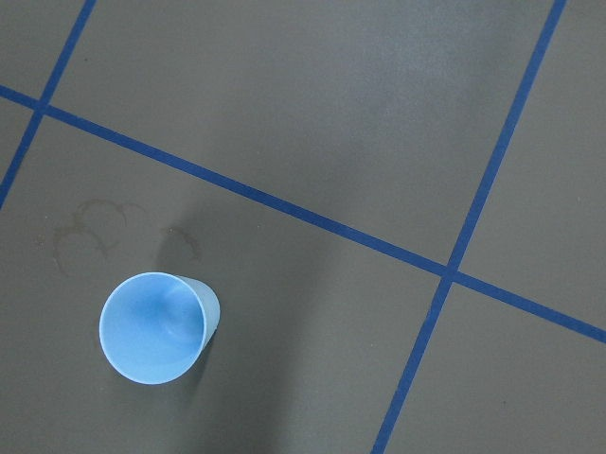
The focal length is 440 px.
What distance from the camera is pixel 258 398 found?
1.240ft

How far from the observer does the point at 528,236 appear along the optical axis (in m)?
0.375

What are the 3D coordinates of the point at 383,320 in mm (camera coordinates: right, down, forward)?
(69, 82, 377)

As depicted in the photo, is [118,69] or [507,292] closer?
[507,292]

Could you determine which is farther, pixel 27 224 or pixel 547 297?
pixel 27 224

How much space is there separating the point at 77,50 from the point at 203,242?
0.215 m

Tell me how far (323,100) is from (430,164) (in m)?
0.110

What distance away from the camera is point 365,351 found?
0.376 meters

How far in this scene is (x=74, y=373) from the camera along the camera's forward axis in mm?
387

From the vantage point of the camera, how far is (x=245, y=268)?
0.385 meters

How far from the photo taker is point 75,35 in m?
0.405

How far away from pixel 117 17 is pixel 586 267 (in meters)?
0.474

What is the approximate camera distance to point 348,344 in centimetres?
37.7

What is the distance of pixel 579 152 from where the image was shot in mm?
378

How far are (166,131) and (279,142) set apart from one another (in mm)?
104

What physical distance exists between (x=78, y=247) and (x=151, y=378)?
15.8 centimetres

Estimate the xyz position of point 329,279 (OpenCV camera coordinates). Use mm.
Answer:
(23, 47, 381)

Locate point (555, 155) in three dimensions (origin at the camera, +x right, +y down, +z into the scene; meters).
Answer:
(0.219, -0.061, 0.378)

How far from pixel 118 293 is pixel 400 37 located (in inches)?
12.50

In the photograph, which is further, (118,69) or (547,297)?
(118,69)

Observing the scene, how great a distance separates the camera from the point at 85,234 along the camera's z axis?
39.4cm
